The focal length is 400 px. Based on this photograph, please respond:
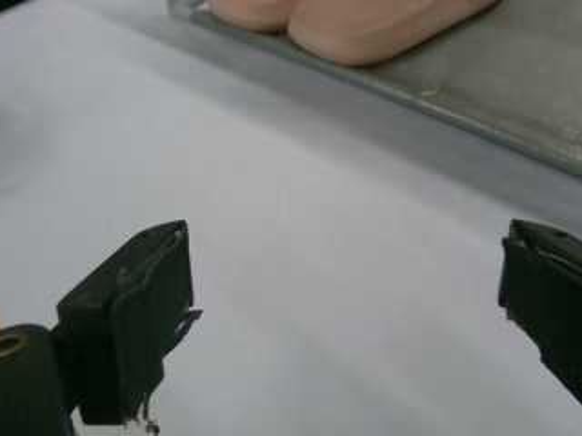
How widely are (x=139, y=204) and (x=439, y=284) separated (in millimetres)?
180

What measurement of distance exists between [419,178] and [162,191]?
15.7 centimetres

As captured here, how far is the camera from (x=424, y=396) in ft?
0.530

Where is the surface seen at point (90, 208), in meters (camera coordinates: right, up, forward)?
(-0.124, 0.006, 0.251)

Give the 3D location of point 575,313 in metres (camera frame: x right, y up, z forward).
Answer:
(0.053, -0.018, 0.070)

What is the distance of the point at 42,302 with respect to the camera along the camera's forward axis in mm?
215

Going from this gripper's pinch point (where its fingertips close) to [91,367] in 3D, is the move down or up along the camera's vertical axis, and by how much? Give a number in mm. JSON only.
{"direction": "down", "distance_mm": 18}

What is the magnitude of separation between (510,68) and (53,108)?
1.148 feet

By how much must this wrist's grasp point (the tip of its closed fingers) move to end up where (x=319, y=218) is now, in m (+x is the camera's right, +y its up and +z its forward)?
(0.001, 0.006, 0.111)

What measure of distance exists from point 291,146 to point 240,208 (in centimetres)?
5.7

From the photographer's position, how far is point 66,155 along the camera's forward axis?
285mm

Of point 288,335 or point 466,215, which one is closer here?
point 288,335

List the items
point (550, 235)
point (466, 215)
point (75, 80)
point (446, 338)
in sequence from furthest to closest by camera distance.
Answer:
point (75, 80), point (466, 215), point (446, 338), point (550, 235)

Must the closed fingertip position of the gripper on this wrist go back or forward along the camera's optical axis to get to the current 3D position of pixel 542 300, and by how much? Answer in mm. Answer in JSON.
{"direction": "back", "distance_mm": 33}

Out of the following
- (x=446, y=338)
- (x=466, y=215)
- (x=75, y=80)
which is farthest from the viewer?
(x=75, y=80)

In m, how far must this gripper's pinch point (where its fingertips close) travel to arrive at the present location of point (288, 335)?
0.090

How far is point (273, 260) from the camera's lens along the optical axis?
0.210 metres

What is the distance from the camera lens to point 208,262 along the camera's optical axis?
8.49 inches

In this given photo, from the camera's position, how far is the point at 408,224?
212mm

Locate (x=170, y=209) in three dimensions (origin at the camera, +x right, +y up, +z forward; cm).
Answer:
(-7.2, 0.5, 24.1)

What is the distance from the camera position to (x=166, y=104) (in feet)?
1.003

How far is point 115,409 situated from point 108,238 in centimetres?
18.4

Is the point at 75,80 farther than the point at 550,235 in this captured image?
Yes

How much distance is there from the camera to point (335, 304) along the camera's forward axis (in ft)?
0.627

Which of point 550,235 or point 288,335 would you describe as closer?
point 550,235

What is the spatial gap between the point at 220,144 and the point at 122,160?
0.222 ft

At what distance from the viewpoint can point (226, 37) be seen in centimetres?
35.4
